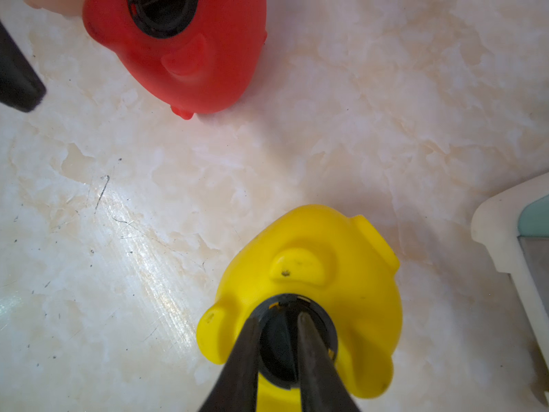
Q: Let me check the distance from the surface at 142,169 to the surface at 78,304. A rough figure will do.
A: 13 centimetres
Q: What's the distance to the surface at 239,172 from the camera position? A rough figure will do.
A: 22 centimetres
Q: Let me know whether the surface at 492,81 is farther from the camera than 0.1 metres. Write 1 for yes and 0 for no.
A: 1
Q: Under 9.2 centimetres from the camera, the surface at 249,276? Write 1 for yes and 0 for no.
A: 0
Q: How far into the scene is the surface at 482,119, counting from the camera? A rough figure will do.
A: 22 centimetres
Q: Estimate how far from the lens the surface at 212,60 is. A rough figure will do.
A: 14 centimetres
